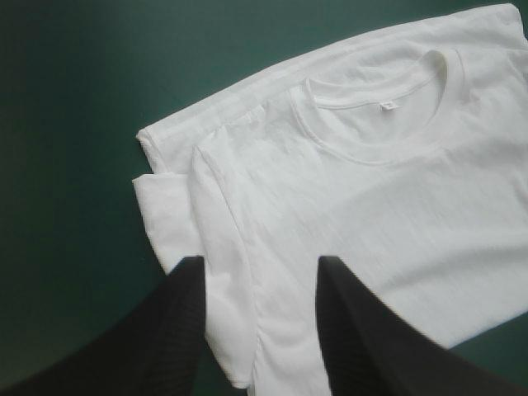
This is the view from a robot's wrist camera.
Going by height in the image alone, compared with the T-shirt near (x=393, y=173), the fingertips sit lower.
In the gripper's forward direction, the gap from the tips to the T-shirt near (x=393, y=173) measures 11 inches.
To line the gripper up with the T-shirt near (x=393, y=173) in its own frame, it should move 5 inches right and 3 inches down.
